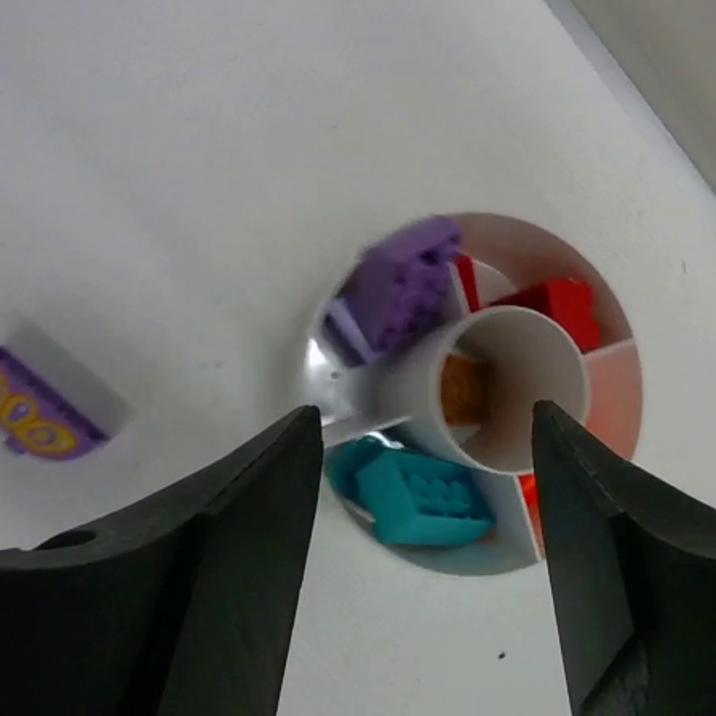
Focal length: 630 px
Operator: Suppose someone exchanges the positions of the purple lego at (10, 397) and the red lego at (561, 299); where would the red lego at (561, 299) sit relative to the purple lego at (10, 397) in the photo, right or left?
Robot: left
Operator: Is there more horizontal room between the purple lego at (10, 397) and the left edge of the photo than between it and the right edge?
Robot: no
